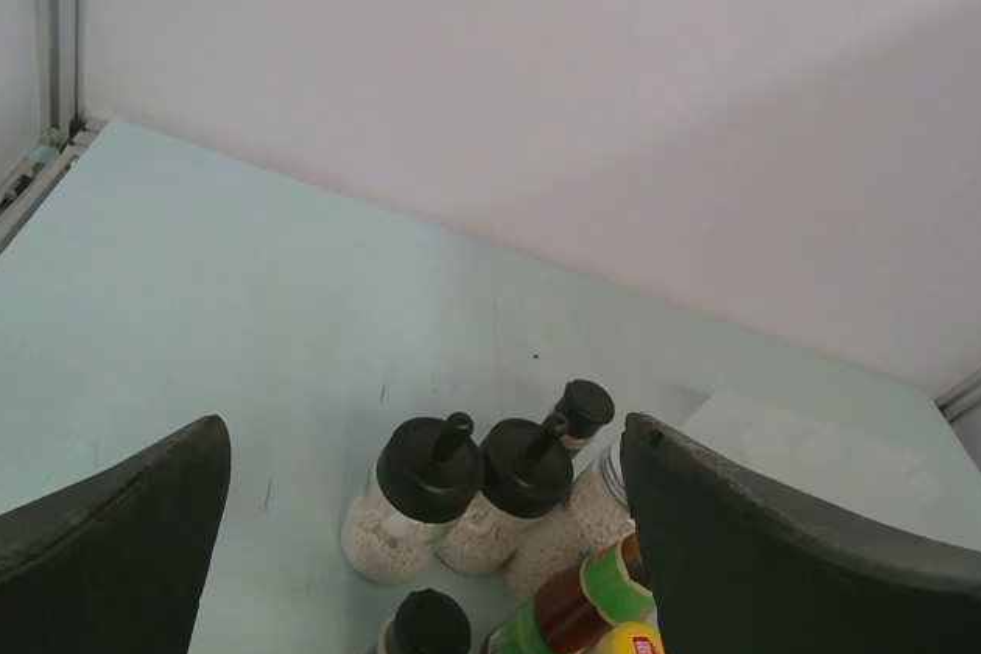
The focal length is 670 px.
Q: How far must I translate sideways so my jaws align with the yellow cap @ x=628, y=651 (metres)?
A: 0.079 m right
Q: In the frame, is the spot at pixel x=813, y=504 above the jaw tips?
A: no
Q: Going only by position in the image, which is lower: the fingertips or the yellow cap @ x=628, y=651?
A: the yellow cap @ x=628, y=651
